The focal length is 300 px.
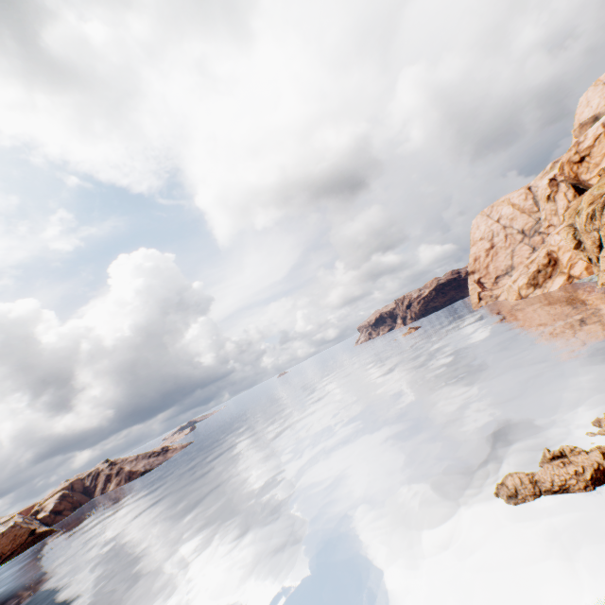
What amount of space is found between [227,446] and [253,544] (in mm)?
57092

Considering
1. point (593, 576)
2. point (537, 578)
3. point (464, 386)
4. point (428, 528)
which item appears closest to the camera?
point (593, 576)

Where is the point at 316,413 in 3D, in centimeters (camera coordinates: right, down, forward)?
(287, 2329, 6344)

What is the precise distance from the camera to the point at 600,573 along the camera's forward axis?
1145 cm

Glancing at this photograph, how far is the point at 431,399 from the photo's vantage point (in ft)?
124

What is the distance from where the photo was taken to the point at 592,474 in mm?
15125

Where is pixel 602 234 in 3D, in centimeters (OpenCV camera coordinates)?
(4784, -1077, 4822)

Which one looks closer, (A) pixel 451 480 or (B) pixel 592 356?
(A) pixel 451 480

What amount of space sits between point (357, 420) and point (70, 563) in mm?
50008

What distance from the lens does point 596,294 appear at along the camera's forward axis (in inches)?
1816

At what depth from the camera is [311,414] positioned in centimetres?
6488

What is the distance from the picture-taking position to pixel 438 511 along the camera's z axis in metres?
18.7

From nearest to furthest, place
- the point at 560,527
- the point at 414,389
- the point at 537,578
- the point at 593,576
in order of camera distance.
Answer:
the point at 593,576
the point at 537,578
the point at 560,527
the point at 414,389

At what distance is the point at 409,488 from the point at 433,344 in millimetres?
55409

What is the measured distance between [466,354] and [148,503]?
66453mm

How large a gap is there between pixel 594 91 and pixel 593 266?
56.8 m

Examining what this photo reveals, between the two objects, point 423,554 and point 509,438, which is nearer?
point 423,554

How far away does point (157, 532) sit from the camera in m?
40.8

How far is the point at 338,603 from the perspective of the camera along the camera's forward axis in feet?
52.2

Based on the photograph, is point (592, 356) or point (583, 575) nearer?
point (583, 575)

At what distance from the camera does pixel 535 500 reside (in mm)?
15992

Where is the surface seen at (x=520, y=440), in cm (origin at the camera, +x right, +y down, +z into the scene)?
(1536, 976, 2133)

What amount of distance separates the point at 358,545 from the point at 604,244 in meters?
58.8
